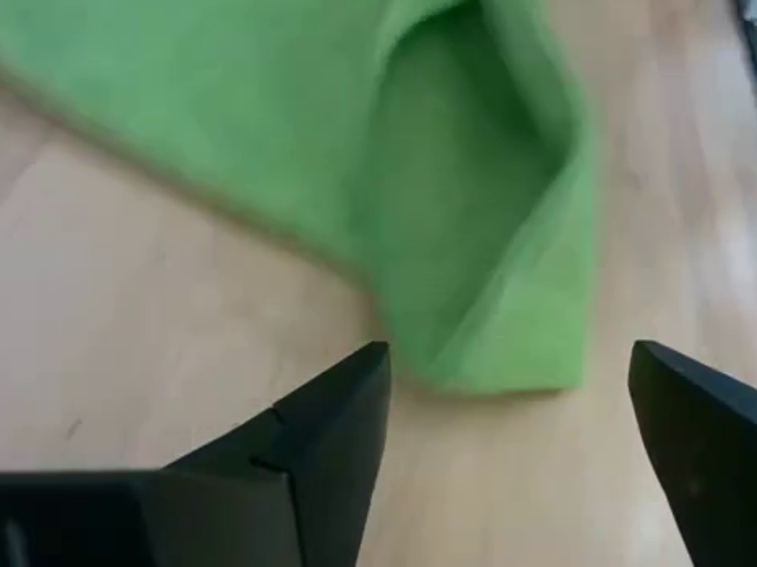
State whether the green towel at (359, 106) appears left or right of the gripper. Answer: Left
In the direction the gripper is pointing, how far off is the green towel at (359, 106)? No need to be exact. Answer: 10 cm
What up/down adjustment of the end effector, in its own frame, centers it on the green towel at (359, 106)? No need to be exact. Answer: Up 5 cm
